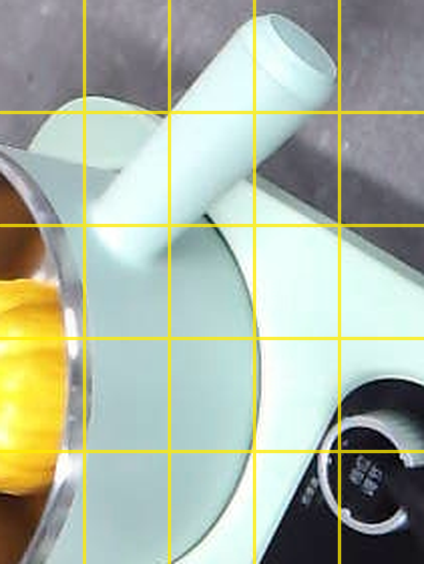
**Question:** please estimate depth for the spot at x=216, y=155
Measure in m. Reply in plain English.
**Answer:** Depth: 0.253 meters.

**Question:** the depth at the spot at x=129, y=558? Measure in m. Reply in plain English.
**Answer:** Roughly 0.302 meters.

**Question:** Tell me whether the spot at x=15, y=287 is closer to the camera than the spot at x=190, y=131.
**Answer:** No

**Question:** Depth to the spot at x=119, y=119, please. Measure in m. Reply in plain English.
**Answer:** Depth: 0.365 meters.

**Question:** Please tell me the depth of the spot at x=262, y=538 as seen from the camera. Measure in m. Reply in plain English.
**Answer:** About 0.311 meters.

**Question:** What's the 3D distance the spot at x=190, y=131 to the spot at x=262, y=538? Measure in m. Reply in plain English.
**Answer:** Straight line: 0.142 meters.

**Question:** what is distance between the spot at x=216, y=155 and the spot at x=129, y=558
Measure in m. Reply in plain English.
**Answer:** Close to 0.137 meters.

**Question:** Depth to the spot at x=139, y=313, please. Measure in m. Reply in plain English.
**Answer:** About 0.271 meters.

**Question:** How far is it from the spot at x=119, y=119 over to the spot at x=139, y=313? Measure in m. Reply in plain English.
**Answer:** It's about 0.122 meters.

